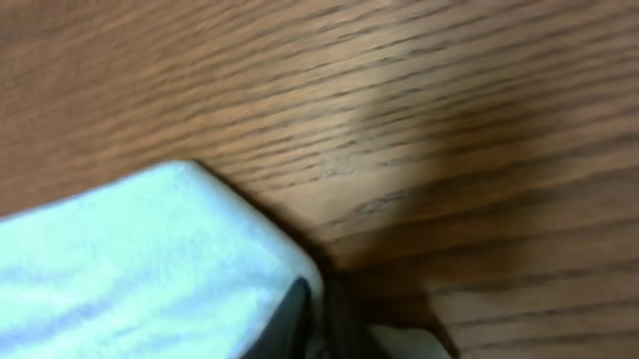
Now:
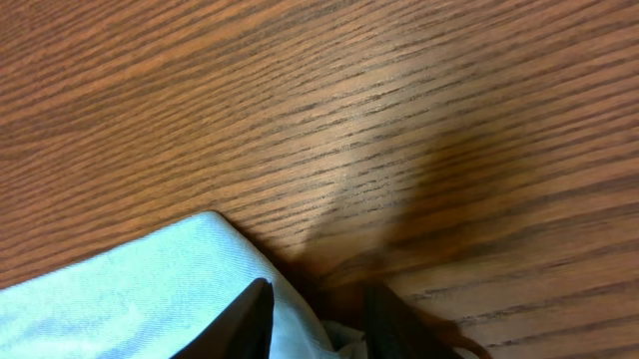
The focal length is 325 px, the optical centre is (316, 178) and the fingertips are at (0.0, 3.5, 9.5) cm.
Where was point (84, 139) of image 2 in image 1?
[55, 45]
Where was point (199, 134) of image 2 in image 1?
[193, 43]
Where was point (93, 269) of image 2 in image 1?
[60, 215]
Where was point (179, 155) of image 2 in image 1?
[168, 68]
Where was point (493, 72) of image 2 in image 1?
out of view
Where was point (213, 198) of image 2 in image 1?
[206, 124]
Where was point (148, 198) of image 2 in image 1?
[130, 122]
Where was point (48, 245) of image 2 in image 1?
[15, 173]
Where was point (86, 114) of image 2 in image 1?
[56, 15]
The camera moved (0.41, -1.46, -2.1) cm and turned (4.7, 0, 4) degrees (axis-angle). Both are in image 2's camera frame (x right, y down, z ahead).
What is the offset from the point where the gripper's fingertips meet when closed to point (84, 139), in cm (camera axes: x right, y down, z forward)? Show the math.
Same point in image 1: (55, 45)
Lens distortion: small
Without the rotation = (55, 45) rotated by (-4.7, 0, -4) degrees = (55, 93)
Disparity in y = 93 - 139 = -46 px
Pixels from centre = 93 - 178 = -85 px
Depth = (focal length * move down - pixels from centre * move ahead) / disparity = (325 * (-1.46) - (-85) * (-2.1)) / (-46) = (-474.5 - 178.5) / (-46) = -653 / (-46) = 14.2 cm
Right of the camera ≈ -10.3 cm
Down from the camera ≈ -1.7 cm
Offset = (right, down, depth) - fingertips = (-10.3, -1.7, 14.2) - (0.0, 3.5, 9.5) = (-10.3, -5.2, 4.7) cm
Between the fingers? no
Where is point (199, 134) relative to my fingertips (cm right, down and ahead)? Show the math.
Same point in image 1: (193, 43)
Lens distortion: small
Without the rotation = (193, 43) rotated by (-4.7, 0, -4) degrees = (189, 82)
Disparity in y = 82 - 134 = -52 px
Pixels from centre = 82 - 178 = -96 px
Depth = (focal length * move down - pixels from centre * move ahead) / disparity = (325 * (-1.46) - (-96) * (-2.1)) / (-52) = (-474.5 - 201.6) / (-52) = -676.1 / (-52) = 13.0 cm
Right of the camera = (x - centre x) * depth / focal length = (199 - 316) * 13.0 / 325 = -4.7 cm
Down from the camera = (y - centre y) * depth / focal length = (134 - 178) * 13.0 / 325 = -1.8 cm
Offset = (right, down, depth) - fingertips = (-4.7, -1.8, 13.0) - (0.0, 3.5, 9.5) = (-4.7, -5.3, 3.5) cm
Between the fingers? no
